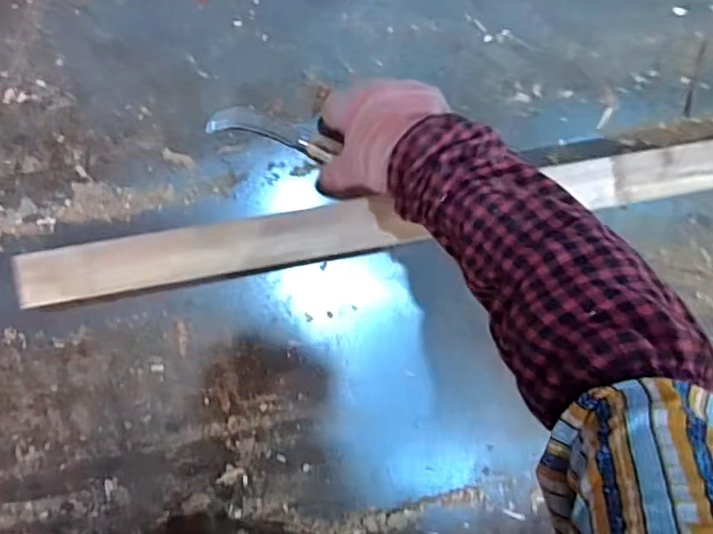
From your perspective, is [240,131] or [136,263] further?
[240,131]

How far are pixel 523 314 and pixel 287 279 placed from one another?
0.882ft

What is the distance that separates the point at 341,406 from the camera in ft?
1.923

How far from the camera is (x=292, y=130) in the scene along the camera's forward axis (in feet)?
1.961

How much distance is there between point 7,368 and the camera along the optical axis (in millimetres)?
549

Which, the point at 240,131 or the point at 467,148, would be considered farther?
the point at 240,131

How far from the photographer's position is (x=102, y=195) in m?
0.575

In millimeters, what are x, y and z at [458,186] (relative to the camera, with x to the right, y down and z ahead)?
(71, -55, 438)

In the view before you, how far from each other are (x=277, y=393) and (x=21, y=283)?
0.238 metres

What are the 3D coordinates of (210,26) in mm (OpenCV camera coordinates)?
(-140, -228, 599)

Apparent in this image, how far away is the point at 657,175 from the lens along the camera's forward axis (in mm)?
586

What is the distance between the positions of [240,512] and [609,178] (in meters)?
0.456

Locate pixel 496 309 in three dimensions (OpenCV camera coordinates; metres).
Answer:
(0.091, 0.028, 0.405)

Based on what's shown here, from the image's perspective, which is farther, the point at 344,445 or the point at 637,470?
the point at 344,445

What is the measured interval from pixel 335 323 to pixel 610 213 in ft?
0.986

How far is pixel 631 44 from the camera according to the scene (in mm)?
664

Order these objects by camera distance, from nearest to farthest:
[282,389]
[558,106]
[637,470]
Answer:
[637,470] < [282,389] < [558,106]

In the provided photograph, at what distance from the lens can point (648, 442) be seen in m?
0.289

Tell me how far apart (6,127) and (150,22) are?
6.53 inches

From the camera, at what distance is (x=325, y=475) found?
0.576 m

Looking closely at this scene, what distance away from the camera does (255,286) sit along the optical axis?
583 mm

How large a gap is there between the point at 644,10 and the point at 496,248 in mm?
420

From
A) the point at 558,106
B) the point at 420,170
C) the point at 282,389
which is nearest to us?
the point at 420,170
